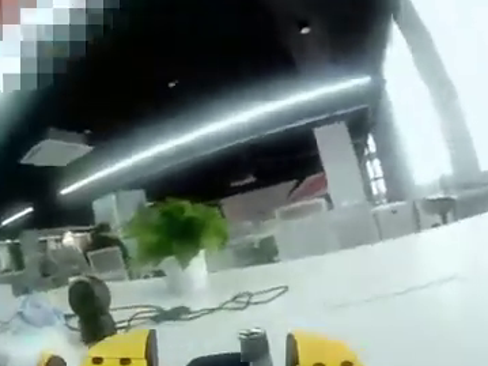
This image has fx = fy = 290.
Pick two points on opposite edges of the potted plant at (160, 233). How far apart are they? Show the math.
Physical size ~ 27.4 cm
Edges: (131, 219), (204, 254)
Size in pixels = sqrt((204 - 131)**2 + (254 - 219)**2) = 81 px
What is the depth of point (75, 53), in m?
2.252
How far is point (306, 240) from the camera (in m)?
1.477
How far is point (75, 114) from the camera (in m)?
3.225
